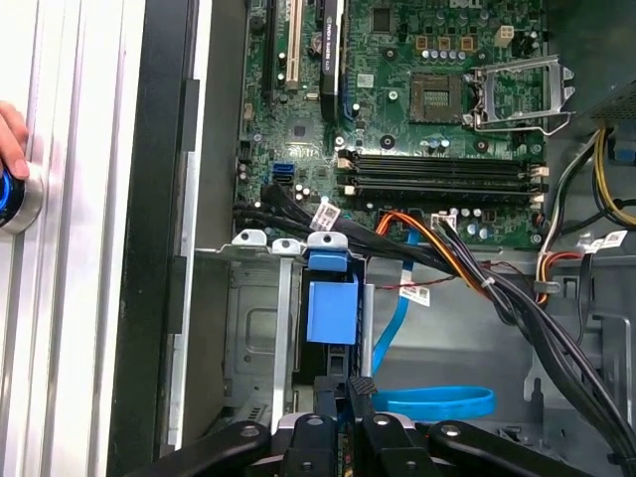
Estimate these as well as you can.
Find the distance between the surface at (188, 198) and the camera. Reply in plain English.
I'd say 0.165m.
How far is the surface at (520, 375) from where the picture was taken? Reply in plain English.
That's 0.317m.
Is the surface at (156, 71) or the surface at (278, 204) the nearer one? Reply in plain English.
The nearer one is the surface at (156, 71).
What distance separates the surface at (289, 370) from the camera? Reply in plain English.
Depth: 0.174m.
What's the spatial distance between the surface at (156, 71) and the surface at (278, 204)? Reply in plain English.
Looks like 0.121m.
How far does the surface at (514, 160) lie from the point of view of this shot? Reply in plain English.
Approximately 0.305m.
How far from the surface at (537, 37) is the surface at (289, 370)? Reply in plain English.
About 0.327m apart.
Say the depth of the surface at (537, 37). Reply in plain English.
I'd say 0.317m.
